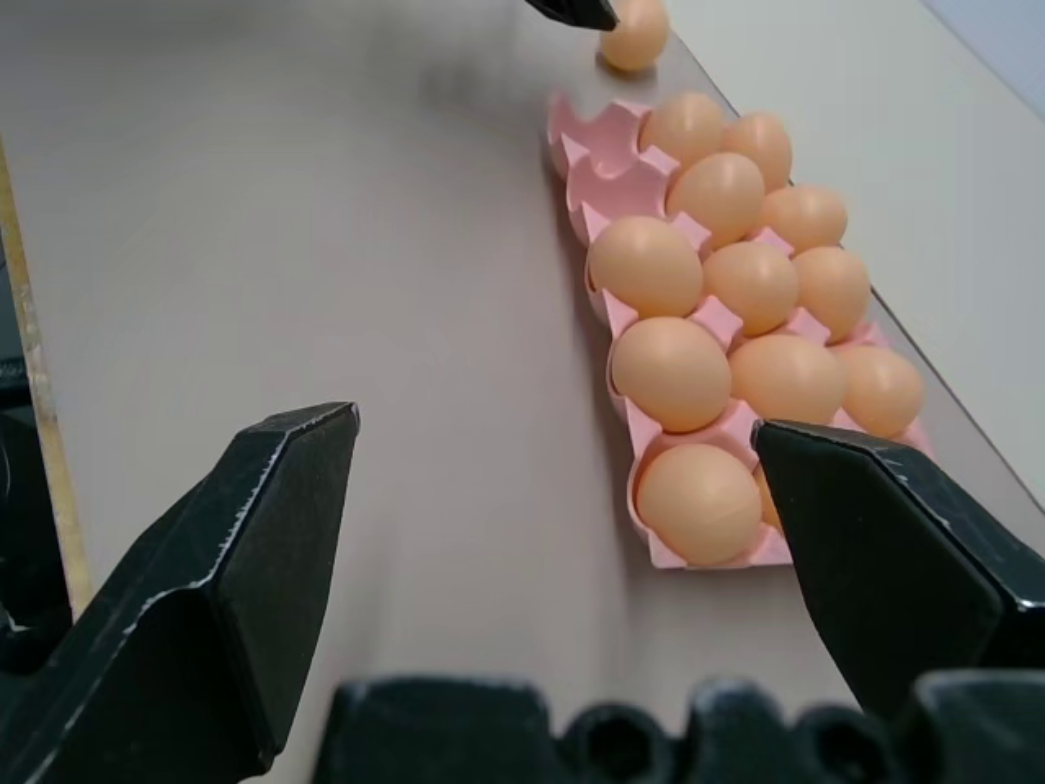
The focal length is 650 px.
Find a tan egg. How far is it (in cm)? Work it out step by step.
Location: (698, 502)
Edge pixels: (655, 458), (749, 546)
Apparent size = sqrt((749 - 655)^2 + (546 - 458)^2) = 129 px
True size: about 4.0 cm
Depth = focal length * true size / apparent size = 650 * 4.0 / 129 = 20.2 cm
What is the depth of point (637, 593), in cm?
21.9
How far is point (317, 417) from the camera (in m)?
0.088
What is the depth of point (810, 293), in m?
0.274
